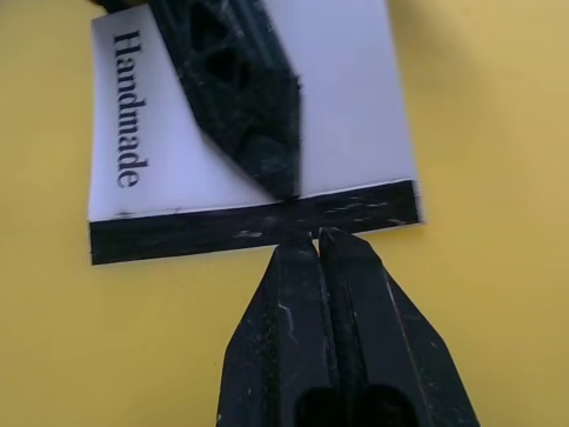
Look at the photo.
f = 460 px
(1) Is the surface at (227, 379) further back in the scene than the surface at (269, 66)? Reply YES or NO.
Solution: NO
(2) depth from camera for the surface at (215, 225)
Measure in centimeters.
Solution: Looks like 11.3 centimeters.
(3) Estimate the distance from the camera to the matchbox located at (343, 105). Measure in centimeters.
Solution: Approximately 11.7 centimeters.
